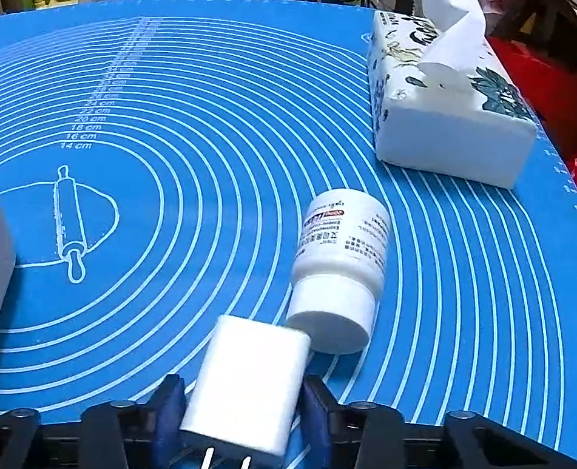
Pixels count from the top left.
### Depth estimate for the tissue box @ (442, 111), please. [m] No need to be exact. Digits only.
0.23

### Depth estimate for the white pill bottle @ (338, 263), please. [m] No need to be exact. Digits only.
0.16

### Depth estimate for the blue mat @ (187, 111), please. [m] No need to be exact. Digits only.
0.28

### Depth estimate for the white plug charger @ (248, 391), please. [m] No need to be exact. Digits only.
0.14

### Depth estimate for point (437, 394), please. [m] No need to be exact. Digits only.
0.17

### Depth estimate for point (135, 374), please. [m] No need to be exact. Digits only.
0.16

